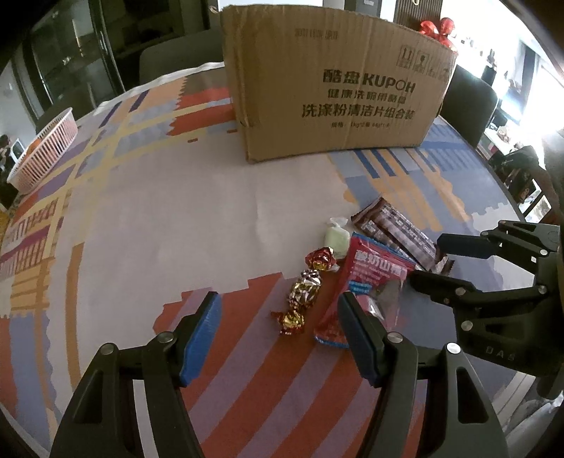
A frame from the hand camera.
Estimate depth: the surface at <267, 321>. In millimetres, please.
135
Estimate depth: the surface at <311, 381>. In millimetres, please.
115
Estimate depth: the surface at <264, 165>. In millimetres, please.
203
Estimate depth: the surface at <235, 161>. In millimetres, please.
207
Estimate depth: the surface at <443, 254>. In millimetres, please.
149
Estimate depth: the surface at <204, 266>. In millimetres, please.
154
